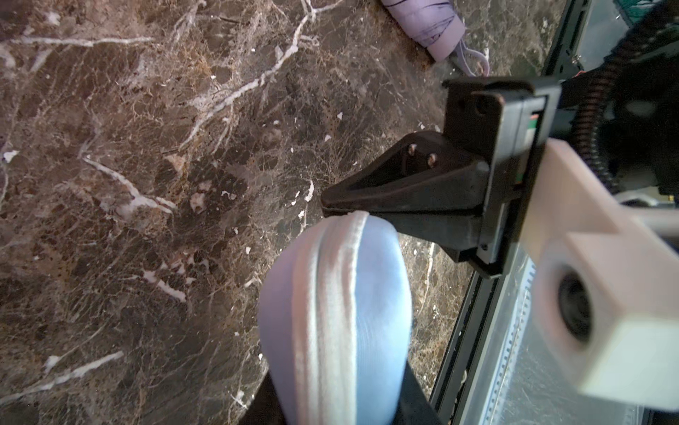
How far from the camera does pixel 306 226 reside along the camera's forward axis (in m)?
0.24

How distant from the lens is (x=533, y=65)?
382 mm

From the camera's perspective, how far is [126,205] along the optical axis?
0.635 feet

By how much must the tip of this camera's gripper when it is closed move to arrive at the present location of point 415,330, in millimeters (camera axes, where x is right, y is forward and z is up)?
(99, 194, -90)

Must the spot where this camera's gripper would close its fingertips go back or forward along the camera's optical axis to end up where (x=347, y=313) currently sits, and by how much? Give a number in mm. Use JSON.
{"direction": "back", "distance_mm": 42}

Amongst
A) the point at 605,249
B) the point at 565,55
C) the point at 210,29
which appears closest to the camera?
the point at 605,249

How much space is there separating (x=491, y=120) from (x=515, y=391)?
0.42 metres

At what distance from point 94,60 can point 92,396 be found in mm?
245

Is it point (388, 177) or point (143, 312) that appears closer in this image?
point (388, 177)

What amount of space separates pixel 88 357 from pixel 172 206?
12.1 centimetres

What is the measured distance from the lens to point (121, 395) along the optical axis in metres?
0.19

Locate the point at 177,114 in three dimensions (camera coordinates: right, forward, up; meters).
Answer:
(-0.136, 0.208, 0.075)

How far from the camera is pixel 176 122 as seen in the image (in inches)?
8.17

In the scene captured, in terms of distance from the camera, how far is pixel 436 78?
1.024ft

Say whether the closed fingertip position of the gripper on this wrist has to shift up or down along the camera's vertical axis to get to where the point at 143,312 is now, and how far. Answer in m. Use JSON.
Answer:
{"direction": "down", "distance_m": 0.031}

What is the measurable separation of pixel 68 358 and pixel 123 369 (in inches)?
1.44

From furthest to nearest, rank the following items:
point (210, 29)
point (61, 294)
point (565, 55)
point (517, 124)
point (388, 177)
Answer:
point (565, 55) → point (210, 29) → point (61, 294) → point (388, 177) → point (517, 124)

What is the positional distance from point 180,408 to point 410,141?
0.892 feet

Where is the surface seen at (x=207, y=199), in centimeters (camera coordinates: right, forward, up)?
(-11.3, 21.4, 0.5)

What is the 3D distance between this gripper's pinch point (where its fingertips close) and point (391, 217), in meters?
0.06

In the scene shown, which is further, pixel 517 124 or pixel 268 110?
pixel 268 110

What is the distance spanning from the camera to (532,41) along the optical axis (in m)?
0.38

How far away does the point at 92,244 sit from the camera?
185mm

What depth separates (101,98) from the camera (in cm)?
19.0

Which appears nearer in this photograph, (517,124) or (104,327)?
(517,124)

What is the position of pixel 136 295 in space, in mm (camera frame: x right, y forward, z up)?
(-160, 194, -68)

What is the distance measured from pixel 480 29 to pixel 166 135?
422mm
